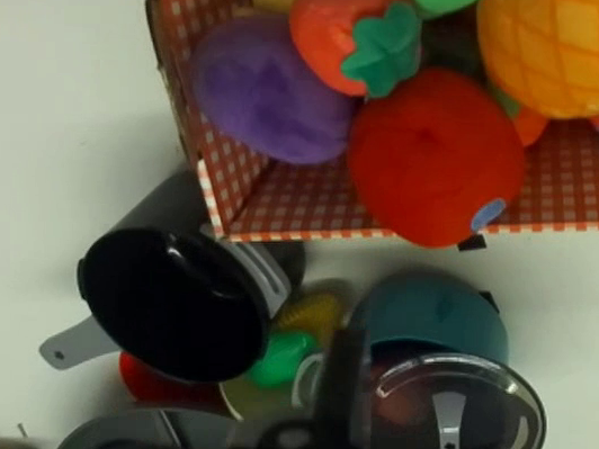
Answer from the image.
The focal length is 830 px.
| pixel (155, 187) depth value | 55.4 cm |
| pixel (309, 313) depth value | 53.8 cm |
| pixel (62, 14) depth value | 51.5 cm |
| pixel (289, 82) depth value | 35.9 cm |
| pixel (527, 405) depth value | 46.3 cm |
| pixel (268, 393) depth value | 55.2 cm |
